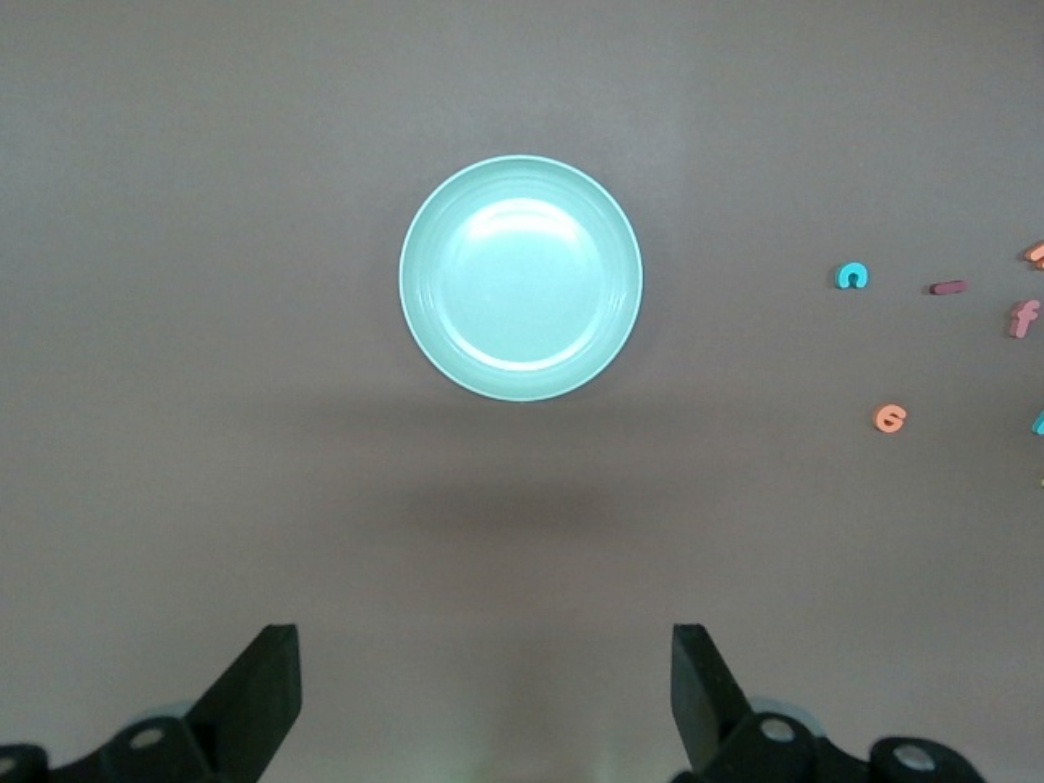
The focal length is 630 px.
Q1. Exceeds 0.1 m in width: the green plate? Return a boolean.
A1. True

